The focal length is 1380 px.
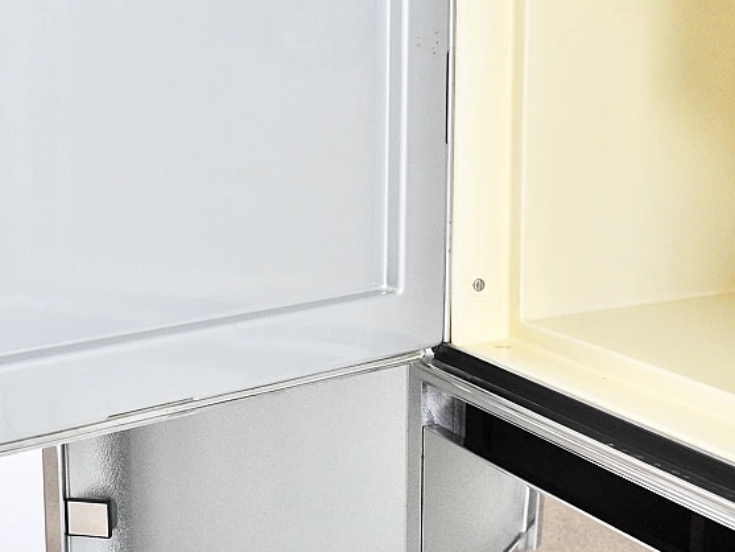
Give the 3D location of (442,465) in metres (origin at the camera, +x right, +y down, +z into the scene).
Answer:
(0.08, 0.20, 1.49)

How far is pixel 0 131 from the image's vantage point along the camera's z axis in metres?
1.03

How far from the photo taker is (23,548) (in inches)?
94.1

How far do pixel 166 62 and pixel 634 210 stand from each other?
62 centimetres

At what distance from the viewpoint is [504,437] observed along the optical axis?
4.54ft

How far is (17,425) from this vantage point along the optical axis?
108 centimetres

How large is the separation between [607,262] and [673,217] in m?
0.12

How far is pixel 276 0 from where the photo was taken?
1158 mm

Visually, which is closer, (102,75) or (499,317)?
(102,75)

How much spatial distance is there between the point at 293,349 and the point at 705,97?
0.62 m

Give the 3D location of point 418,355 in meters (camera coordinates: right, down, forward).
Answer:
(0.05, 0.08, 1.37)

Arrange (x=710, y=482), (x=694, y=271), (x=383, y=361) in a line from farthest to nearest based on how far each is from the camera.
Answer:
(x=694, y=271)
(x=383, y=361)
(x=710, y=482)

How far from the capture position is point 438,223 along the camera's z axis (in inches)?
52.8

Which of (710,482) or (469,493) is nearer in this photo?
(710,482)

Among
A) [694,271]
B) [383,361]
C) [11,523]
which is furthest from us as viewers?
[11,523]

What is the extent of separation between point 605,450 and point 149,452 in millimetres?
666

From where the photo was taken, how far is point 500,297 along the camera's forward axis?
143 centimetres

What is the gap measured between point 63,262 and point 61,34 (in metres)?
0.18

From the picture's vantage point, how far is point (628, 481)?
120cm

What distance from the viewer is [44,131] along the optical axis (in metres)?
1.05

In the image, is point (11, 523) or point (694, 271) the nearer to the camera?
point (694, 271)

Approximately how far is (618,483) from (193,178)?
0.46m

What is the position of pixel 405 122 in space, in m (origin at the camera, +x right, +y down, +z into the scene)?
(0.04, -0.14, 1.28)
